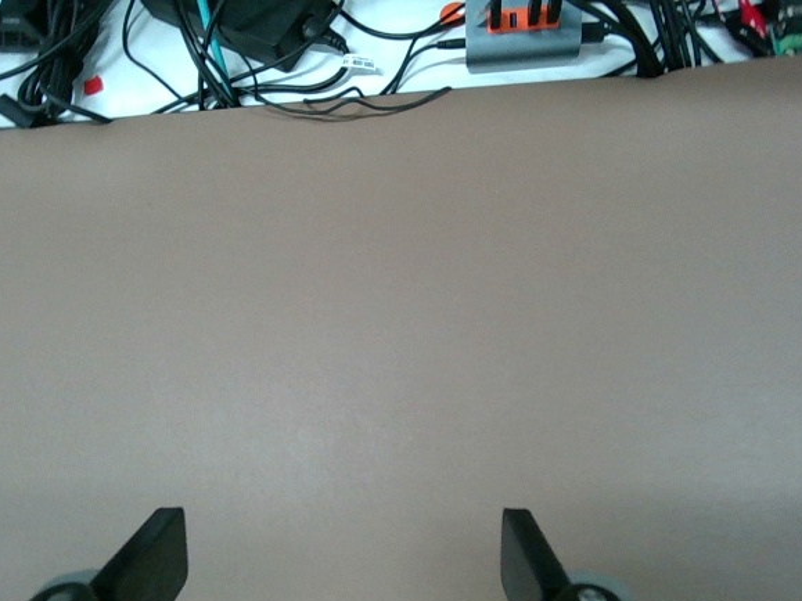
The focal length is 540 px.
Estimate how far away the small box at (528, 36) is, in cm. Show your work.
Actual size ~ 9.2 cm
Opposite edges: (466, 36), (581, 36)
Size in the image = 581 - 466 = 115 px
Distance from the camera = focal length * actual size / size in the image = 540 * 9.2 / 115 = 43.2 cm
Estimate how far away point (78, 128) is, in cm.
51.9
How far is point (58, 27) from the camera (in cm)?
51.8
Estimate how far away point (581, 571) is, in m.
0.351
